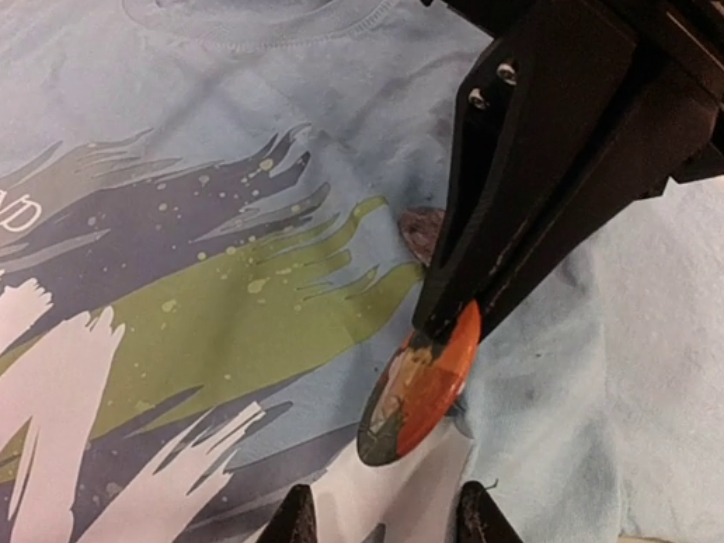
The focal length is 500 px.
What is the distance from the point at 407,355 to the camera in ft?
0.357

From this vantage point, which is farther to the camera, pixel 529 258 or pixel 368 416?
pixel 368 416

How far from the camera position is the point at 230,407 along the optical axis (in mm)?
125

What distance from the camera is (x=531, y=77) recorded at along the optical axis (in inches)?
3.29

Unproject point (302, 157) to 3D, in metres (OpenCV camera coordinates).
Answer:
(-0.021, -0.040, 0.173)

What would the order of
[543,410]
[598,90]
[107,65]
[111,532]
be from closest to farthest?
1. [598,90]
2. [111,532]
3. [543,410]
4. [107,65]

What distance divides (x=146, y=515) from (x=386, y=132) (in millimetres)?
152

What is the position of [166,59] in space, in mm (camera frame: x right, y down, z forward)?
(-93, -99, 206)

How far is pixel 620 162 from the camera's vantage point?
0.087 meters

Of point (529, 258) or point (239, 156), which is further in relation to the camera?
point (239, 156)

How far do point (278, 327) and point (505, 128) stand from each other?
83 mm

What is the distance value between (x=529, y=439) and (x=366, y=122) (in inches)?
5.07

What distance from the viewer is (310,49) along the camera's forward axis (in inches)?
8.35

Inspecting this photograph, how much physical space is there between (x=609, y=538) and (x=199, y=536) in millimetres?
109

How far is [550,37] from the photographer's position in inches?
3.16

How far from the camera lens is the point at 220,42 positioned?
0.700ft

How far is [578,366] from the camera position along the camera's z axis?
137 millimetres

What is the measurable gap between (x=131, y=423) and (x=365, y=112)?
14.0cm

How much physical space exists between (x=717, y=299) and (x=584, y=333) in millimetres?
71

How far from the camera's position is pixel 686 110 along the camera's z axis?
0.083 meters

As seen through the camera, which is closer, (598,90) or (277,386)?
(598,90)

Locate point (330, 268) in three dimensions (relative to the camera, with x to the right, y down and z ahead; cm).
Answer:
(-1.0, -0.1, 15.0)

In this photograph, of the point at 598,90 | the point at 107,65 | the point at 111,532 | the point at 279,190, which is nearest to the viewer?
the point at 598,90
